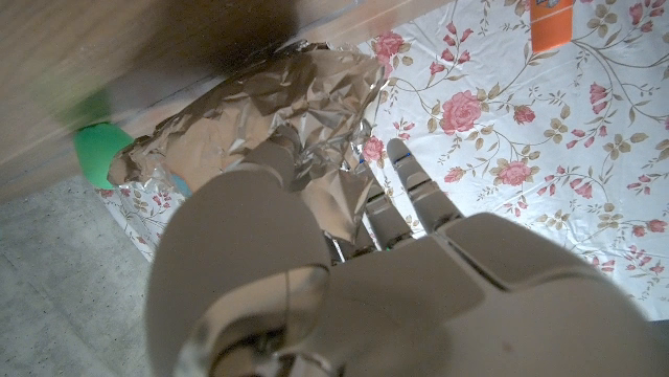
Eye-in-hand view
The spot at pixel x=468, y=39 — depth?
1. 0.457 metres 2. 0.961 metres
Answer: 1
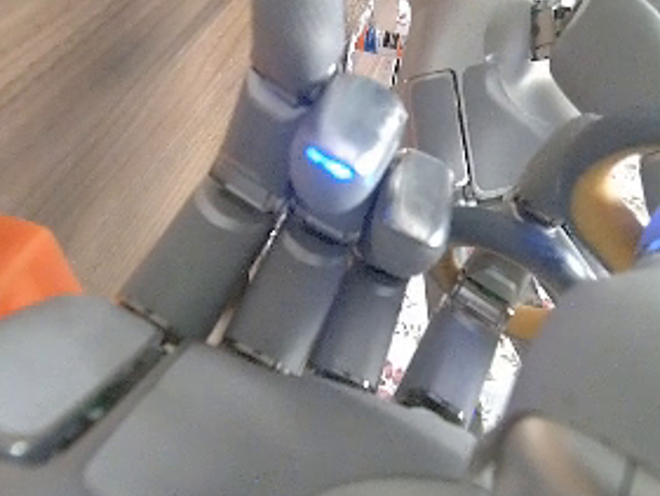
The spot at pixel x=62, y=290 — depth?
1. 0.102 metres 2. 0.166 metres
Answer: 2
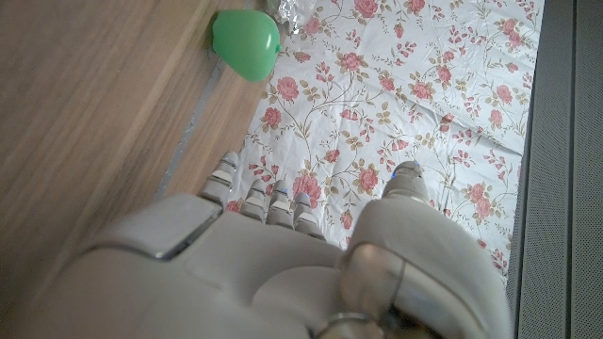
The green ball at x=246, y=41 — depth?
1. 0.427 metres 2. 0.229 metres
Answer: 2
